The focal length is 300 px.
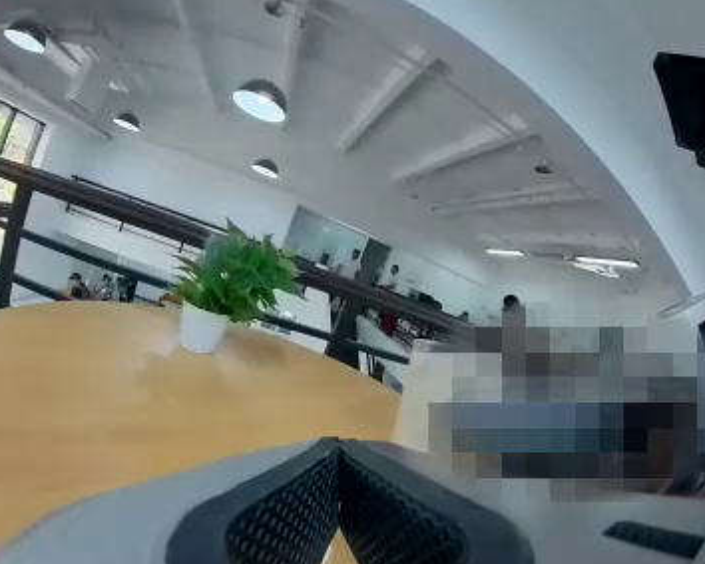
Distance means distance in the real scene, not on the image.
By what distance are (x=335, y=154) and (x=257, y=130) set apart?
1.80 meters

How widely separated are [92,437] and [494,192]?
6.50m

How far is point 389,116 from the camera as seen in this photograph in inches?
188.52

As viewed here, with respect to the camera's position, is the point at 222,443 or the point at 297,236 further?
the point at 297,236

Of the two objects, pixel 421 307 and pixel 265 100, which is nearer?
pixel 421 307

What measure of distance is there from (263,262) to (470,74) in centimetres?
145.7

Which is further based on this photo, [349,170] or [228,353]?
[349,170]

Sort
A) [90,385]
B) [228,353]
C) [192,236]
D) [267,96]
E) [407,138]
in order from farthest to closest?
[407,138], [267,96], [192,236], [228,353], [90,385]

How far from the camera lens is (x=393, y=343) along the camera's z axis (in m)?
5.74

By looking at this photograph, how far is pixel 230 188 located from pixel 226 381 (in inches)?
259.38

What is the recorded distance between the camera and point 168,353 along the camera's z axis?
0.51m

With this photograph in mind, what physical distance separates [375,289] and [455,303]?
6.49 meters

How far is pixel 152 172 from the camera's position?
5.66m

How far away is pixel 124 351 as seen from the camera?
44.4 cm

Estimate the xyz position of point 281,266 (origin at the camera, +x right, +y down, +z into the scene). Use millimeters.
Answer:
(-144, -33, 602)

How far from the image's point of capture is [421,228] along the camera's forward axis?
725.8 centimetres

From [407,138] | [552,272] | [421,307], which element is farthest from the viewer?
[552,272]

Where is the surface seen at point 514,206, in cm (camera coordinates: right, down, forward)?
(321.2, -150.6, 552.3)

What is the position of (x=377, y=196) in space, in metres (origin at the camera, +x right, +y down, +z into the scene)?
(0.588, -2.006, 6.904)

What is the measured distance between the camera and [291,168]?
6.36 meters

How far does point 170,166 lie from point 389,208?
5.08m

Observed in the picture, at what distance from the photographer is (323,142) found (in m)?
6.41

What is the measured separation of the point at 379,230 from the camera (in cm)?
703.2
